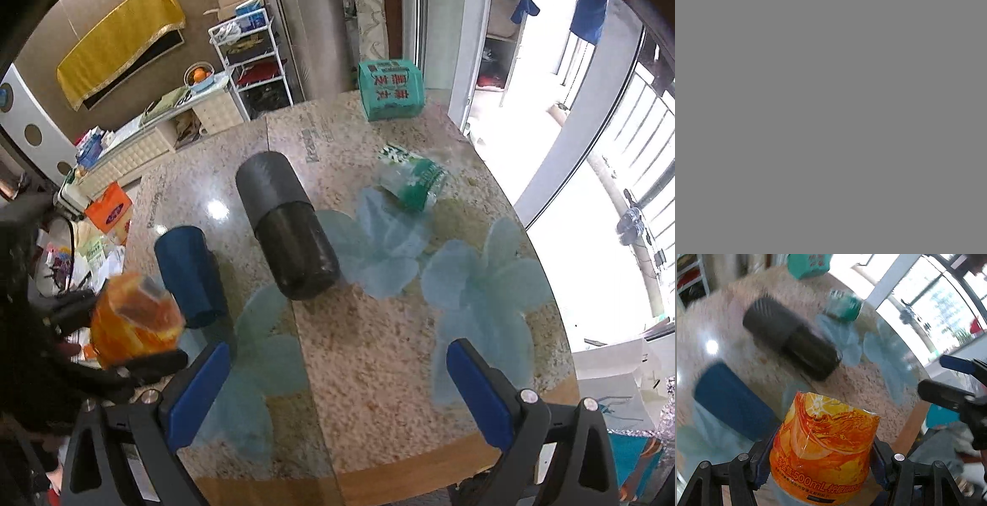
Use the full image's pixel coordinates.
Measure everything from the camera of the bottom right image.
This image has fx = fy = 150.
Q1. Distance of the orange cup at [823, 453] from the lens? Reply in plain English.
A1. Looking through the camera, the orange cup at [823, 453] is about 6.8 centimetres away.

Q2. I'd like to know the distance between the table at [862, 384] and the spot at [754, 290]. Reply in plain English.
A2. Going straight from the table at [862, 384] to the spot at [754, 290] covers 36.0 centimetres.

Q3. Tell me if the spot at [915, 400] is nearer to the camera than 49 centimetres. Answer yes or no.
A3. Yes.

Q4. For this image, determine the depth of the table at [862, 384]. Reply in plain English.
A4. From where the picture was taken, the table at [862, 384] is about 30.1 centimetres away.

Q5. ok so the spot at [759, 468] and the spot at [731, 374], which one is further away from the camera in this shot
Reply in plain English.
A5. Given the spot at [759, 468] and the spot at [731, 374], the farther one from the lens is the spot at [731, 374].

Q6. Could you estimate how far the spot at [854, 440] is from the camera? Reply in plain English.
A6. Along the camera's viewing axis, the spot at [854, 440] is 7.4 centimetres out.

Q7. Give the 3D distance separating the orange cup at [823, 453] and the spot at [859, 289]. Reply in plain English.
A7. A string stretched from the orange cup at [823, 453] to the spot at [859, 289] would measure 219.0 centimetres.

